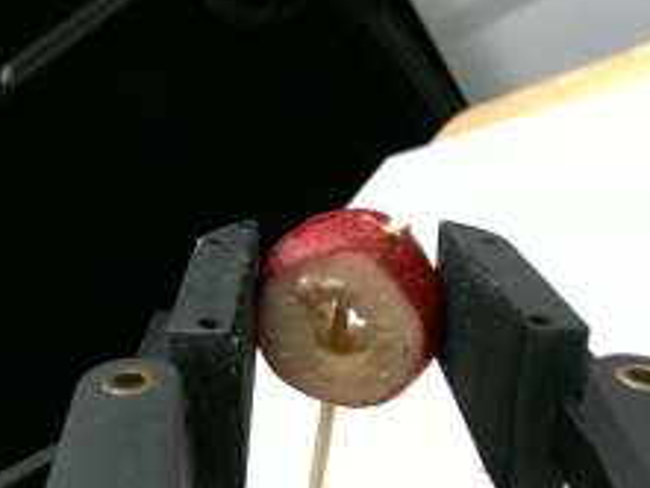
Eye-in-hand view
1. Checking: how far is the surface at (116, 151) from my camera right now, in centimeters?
Roughly 125.7 centimeters.
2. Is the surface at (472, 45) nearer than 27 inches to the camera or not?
No
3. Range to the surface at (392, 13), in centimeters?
It's roughly 145.4 centimeters from the lens.
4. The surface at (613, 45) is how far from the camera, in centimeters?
Approximately 148.4 centimeters.
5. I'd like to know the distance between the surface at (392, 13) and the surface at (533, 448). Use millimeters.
About 1487 millimeters, straight-line.
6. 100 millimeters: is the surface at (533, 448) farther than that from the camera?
No
